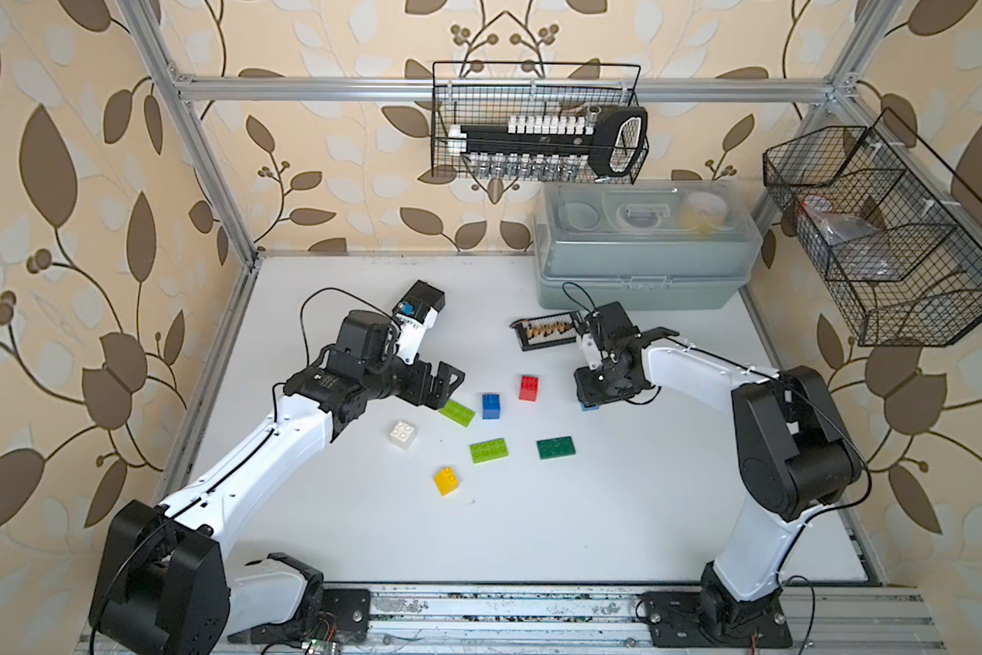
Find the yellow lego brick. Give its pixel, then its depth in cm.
(445, 476), 86.9 cm
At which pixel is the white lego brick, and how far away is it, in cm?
(402, 434), 90.4 cm
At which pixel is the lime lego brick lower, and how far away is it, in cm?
(488, 451), 91.6 cm
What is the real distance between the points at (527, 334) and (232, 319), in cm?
67.0
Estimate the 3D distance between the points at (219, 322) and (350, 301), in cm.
61.1
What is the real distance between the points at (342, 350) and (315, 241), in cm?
67.9
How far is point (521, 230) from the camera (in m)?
1.211
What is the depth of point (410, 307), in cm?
73.2
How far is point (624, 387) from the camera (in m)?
0.812
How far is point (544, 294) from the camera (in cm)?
111.1
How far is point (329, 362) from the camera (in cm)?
64.7
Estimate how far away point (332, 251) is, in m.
1.268
